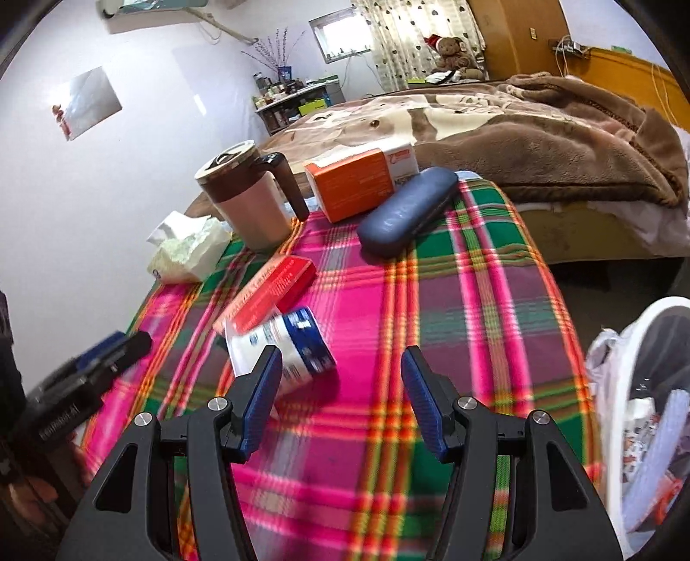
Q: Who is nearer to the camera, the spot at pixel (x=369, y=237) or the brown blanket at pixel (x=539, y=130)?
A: The spot at pixel (x=369, y=237).
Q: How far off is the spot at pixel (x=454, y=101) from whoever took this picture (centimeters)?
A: 91.4 cm.
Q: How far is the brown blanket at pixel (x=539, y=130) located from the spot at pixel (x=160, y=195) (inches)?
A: 66.3 in.
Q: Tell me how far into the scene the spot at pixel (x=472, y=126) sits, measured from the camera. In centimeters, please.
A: 54.8 cm.
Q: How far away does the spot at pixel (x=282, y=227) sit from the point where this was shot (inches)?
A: 13.3 in.
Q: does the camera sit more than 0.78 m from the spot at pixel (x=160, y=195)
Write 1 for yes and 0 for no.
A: 1
